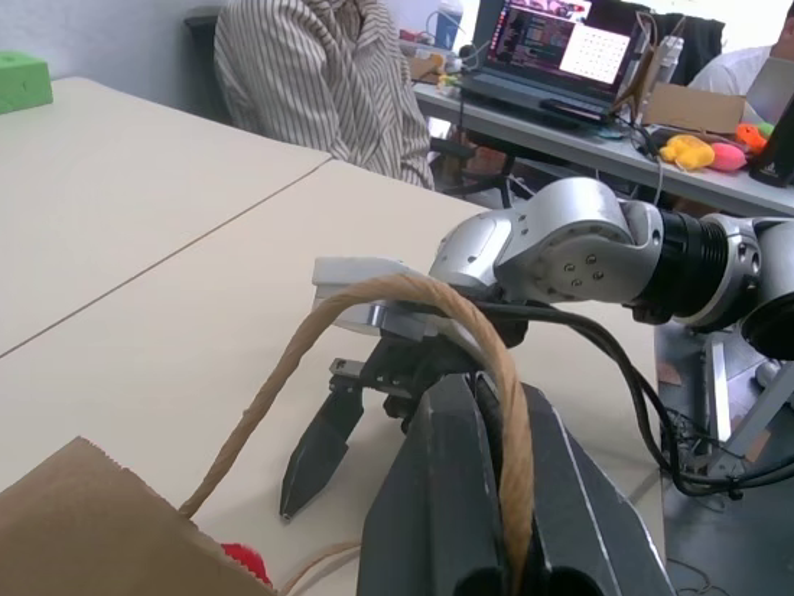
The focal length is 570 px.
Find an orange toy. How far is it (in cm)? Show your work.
Pixel: (749, 136)
Endpoints: (739, 125), (763, 150)
Size in pixels = √((763 - 739)² + (150 - 125)²) = 35 px
Physical size ≈ 7.3 cm
Depth = focal length × physical size / size in pixels = 570 × 7.3 / 35 = 118.9 cm
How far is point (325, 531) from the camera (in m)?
0.295
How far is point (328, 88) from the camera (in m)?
0.980
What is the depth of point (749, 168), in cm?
112.7
